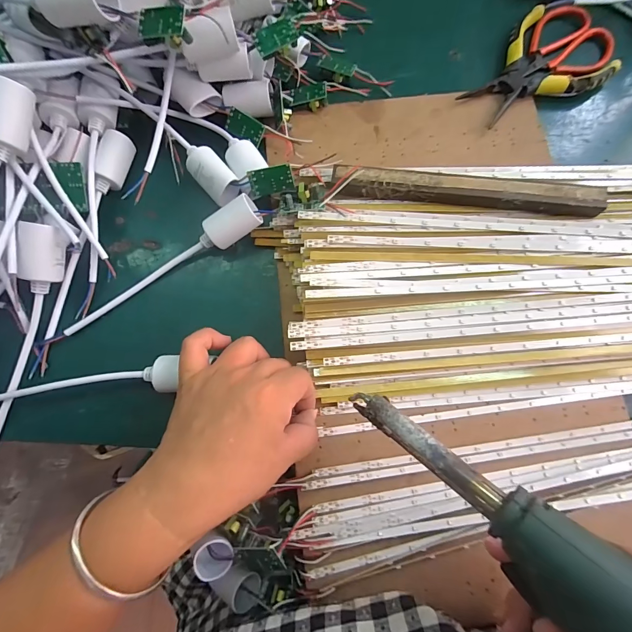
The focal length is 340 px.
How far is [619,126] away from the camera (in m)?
0.32

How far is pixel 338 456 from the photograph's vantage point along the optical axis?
0.860ft

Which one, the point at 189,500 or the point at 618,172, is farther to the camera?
the point at 618,172

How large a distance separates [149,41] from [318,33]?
0.17m

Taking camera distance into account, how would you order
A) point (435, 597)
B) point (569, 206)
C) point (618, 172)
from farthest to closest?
1. point (618, 172)
2. point (569, 206)
3. point (435, 597)

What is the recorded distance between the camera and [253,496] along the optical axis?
0.20 metres

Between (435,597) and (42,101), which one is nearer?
(435,597)

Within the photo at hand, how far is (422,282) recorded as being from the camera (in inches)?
9.95

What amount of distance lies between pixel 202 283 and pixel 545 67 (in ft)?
1.29

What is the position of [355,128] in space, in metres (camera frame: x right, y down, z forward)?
(0.038, -0.177, 0.324)

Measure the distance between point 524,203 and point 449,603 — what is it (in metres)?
0.30

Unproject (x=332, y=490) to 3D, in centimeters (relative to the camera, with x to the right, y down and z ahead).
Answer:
(1.3, 13.1, 25.7)

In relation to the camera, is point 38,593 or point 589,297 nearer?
point 38,593

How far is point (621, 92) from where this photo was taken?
32.8 centimetres

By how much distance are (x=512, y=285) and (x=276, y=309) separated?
0.605 ft

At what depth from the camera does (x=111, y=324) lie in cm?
29.0

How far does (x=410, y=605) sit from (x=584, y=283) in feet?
0.81

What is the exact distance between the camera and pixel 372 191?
288mm

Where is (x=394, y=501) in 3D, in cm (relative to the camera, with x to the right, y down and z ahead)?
(5.9, 13.8, 25.2)

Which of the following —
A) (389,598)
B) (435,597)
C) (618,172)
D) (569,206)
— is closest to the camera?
(389,598)

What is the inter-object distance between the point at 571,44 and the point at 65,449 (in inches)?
27.18

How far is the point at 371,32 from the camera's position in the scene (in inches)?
13.86

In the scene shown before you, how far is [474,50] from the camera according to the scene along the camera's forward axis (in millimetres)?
342
